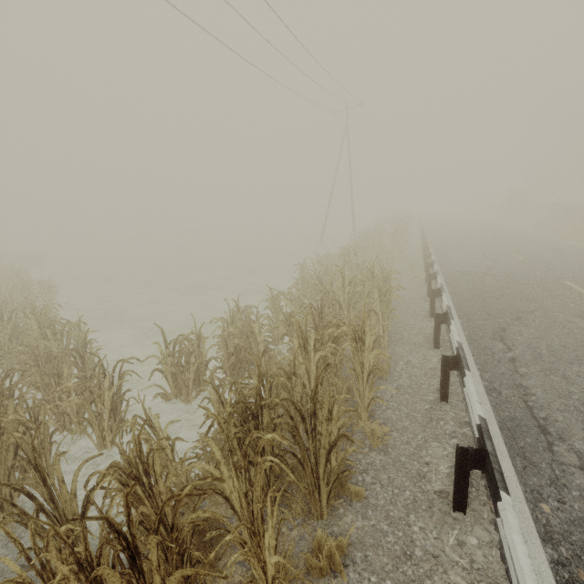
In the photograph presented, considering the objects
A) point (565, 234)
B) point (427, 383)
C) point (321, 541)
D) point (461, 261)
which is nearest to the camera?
point (321, 541)

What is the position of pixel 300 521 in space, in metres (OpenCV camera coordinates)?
(0.10, 2.62, 3.33)

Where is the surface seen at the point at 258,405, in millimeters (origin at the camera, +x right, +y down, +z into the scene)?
(-340, 1160, 2980)

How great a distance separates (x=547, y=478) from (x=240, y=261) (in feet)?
86.5

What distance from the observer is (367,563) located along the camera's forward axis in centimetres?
288

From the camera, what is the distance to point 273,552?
2385mm

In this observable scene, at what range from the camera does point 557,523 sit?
9.50ft

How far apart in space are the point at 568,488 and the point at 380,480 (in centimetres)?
199

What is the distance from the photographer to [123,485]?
8.66ft

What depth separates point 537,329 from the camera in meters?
6.73

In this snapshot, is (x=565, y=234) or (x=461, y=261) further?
(x=565, y=234)

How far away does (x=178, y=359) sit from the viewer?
5910mm

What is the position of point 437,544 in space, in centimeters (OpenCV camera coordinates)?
(148, 257, 297)

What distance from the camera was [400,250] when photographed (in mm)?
19141

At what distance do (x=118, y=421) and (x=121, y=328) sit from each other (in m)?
8.37

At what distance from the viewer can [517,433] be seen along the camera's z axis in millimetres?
4004

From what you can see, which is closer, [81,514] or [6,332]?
[81,514]

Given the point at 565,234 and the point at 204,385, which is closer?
the point at 204,385

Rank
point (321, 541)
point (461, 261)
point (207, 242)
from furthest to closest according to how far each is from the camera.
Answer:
1. point (207, 242)
2. point (461, 261)
3. point (321, 541)
